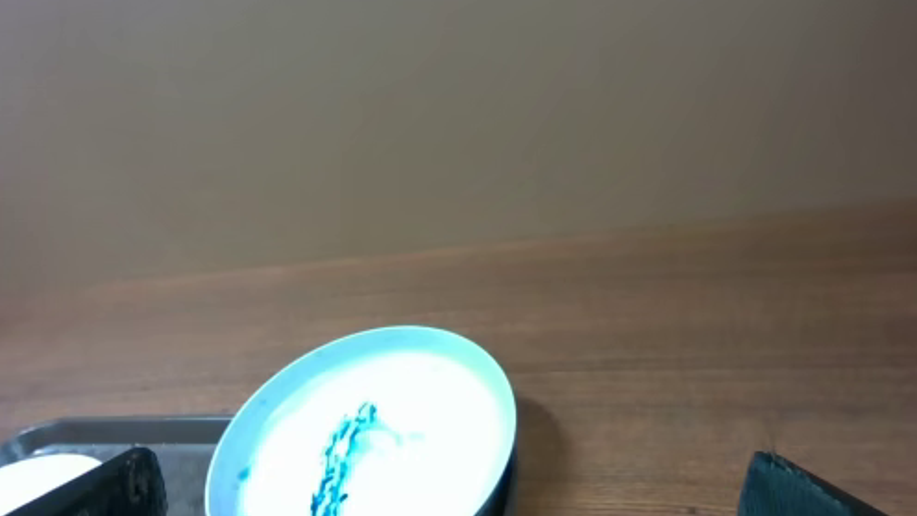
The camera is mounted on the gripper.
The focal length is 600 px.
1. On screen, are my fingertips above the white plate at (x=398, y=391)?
No.
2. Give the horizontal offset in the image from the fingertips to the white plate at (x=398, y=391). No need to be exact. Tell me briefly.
Probably 0.04m left.
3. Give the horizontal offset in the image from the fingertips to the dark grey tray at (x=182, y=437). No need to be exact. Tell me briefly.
Probably 0.20m left.
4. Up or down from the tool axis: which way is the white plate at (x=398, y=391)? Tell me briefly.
Go down.
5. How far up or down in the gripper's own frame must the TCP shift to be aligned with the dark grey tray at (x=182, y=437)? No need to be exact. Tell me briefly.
Shift 0.22m down.
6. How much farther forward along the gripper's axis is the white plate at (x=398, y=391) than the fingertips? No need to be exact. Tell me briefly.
The white plate at (x=398, y=391): 0.25m.
